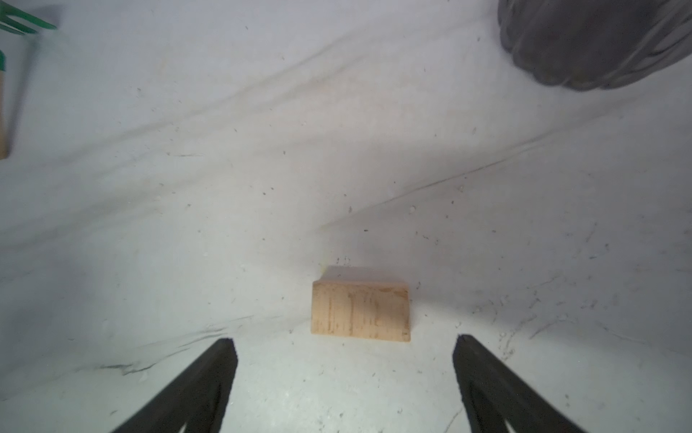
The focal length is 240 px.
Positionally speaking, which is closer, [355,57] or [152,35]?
[355,57]

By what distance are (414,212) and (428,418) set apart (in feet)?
0.374

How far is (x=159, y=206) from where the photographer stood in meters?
0.207

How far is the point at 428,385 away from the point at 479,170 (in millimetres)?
128

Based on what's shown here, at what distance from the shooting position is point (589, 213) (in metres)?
0.140

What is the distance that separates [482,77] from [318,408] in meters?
0.231

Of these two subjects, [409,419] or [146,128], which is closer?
[409,419]

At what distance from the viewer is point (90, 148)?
0.237 m

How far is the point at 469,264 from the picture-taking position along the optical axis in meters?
0.150

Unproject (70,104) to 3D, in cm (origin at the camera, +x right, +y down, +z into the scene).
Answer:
(-28.5, -10.5, 25.4)

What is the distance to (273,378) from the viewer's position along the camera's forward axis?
0.163 metres

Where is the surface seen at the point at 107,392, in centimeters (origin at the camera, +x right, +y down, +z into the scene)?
(-18.3, 13.1, 18.9)

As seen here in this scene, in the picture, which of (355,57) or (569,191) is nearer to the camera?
(569,191)

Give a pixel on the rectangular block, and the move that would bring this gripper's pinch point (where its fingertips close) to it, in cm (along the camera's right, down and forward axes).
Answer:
(360, 313), offset (1.1, 0.5, 4.8)

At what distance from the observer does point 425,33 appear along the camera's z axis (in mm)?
180

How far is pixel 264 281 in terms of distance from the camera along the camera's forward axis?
0.175 m

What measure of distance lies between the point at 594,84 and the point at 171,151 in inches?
12.27

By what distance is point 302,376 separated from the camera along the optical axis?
0.160 metres
